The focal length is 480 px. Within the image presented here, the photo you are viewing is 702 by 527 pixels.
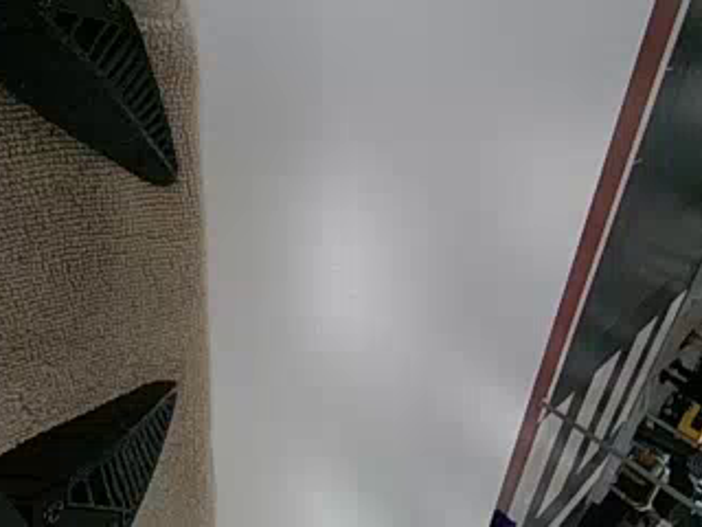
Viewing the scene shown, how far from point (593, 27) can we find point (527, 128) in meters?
0.080

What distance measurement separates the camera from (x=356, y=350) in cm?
28.8

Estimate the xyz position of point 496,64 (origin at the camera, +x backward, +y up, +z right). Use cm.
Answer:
(-25.9, 11.0, 8.1)

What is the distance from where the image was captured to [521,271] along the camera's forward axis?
38.7 centimetres

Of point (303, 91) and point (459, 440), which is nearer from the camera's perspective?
point (303, 91)

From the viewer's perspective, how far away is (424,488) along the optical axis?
450 mm

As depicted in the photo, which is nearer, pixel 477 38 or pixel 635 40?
pixel 477 38

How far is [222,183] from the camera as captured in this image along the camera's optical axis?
187 millimetres

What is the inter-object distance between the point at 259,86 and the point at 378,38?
0.197ft

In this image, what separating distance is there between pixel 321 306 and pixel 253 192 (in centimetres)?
7.9

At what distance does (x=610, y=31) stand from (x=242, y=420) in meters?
0.347

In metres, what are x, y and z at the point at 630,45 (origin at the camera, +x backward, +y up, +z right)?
(-0.346, 0.164, 0.210)

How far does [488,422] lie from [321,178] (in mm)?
374

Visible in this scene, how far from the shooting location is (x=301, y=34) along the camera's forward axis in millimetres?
181

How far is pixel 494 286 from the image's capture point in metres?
0.369

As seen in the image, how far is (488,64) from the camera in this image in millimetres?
254

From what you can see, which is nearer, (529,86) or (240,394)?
(240,394)

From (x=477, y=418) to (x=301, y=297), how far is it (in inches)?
11.92

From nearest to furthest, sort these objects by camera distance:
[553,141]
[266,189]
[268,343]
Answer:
[266,189] < [268,343] < [553,141]

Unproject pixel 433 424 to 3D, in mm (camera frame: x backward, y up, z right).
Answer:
(-401, -137, 70)

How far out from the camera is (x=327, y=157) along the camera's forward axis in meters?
0.213

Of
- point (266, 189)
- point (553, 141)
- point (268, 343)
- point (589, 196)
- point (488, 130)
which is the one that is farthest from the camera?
point (589, 196)

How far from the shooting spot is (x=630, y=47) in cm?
34.7
